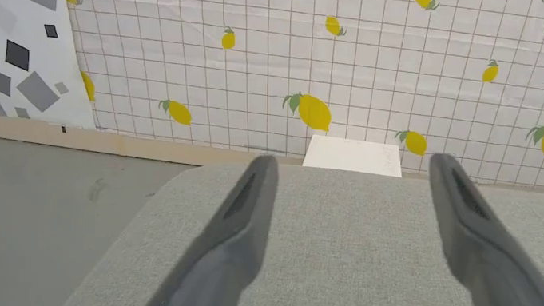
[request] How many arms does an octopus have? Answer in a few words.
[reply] Eight arms.
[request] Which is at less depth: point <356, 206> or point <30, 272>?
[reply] point <356, 206>
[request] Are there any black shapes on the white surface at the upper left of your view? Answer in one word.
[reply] Yes
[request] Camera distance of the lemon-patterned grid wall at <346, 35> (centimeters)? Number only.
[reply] 79.2
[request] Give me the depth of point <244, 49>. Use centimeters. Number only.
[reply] 85.8
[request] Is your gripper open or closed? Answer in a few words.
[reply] It is open.
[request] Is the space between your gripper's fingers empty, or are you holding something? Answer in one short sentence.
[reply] The space between my fingers is empty.
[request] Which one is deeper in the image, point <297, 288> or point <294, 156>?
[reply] point <294, 156>
